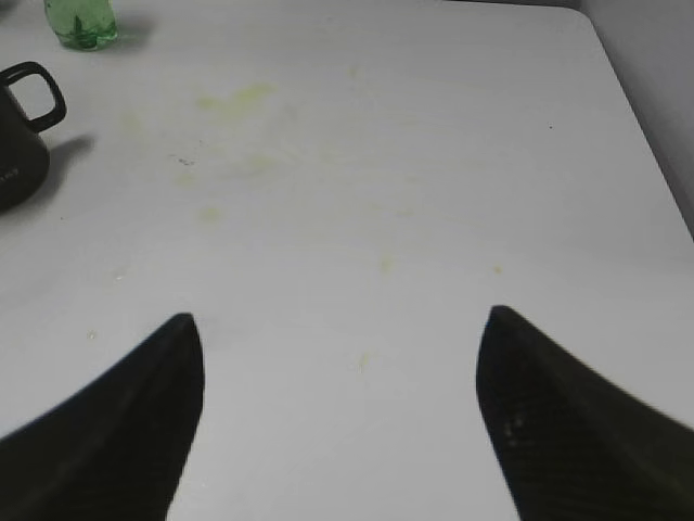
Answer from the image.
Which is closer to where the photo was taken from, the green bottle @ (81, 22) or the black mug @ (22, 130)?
the black mug
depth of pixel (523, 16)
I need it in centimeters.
61.0 cm
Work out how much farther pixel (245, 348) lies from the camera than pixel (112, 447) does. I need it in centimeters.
26.4 cm
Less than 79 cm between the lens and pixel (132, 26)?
yes
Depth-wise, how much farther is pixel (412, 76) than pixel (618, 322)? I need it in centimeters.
16.7 cm
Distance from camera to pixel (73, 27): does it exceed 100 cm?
no
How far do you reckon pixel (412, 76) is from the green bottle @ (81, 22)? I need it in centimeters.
32.3 cm
